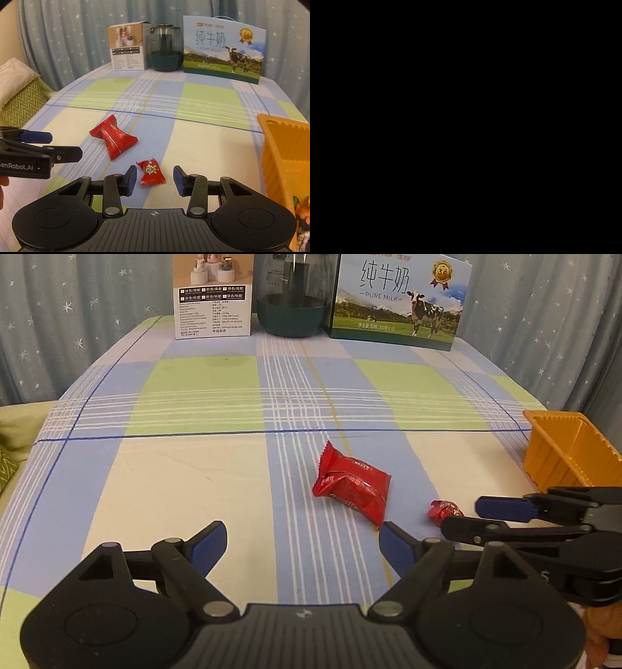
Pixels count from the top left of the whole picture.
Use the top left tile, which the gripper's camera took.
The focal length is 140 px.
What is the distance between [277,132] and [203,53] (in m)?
0.347

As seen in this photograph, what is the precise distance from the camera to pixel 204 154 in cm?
20.3

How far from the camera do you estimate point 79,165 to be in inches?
7.79

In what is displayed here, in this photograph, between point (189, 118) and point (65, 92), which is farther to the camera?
point (65, 92)

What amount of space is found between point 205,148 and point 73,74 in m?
1.087

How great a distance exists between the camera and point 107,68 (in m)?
0.556

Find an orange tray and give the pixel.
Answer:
[281,155]

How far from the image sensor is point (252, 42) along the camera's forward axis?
305mm

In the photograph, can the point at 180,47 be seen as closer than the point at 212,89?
No

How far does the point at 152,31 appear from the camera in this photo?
0.383 metres

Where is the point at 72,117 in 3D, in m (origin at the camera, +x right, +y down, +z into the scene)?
(-0.191, -0.039, 0.298)

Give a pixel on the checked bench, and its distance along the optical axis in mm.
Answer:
[194,147], 213 mm

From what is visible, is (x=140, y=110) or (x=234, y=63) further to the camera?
(x=234, y=63)

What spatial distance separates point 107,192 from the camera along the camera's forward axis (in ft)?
0.231

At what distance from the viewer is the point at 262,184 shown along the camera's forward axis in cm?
15.2

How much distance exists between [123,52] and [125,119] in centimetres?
32.8

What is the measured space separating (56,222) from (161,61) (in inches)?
19.22

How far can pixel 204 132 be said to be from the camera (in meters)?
0.235

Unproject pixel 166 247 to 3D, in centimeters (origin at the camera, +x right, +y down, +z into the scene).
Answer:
(0.4, 3.8, 3.8)
